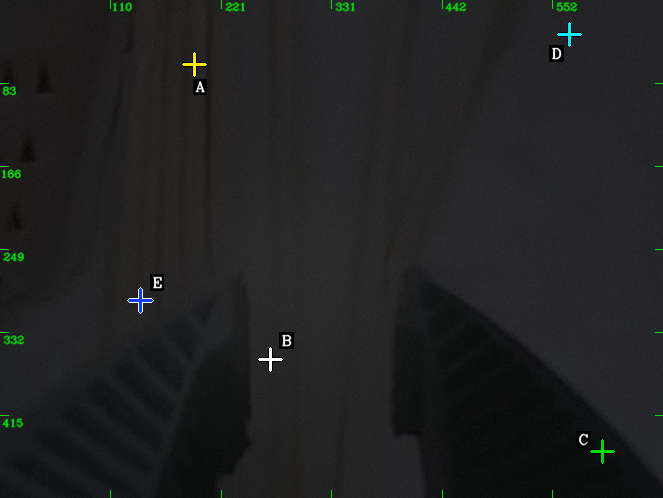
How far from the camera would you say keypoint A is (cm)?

24.5

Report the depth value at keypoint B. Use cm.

25.7

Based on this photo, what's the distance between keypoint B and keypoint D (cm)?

10.1

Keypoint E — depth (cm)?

26.0

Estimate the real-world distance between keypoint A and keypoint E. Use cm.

5.9

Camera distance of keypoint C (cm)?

10.4

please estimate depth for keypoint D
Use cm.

23.1

